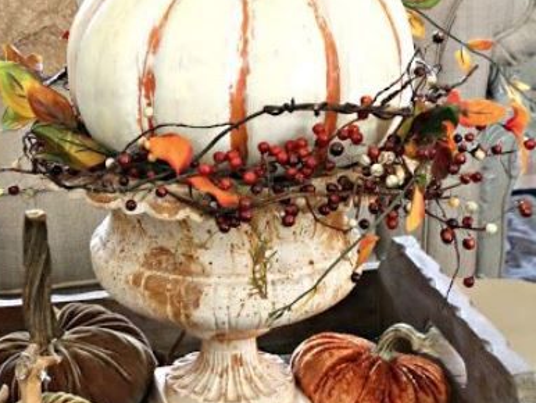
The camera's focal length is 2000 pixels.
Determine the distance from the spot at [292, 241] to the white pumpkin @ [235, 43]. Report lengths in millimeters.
~195mm
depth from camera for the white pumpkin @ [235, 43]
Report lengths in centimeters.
~170.3cm
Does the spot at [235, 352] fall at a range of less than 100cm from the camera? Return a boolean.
false
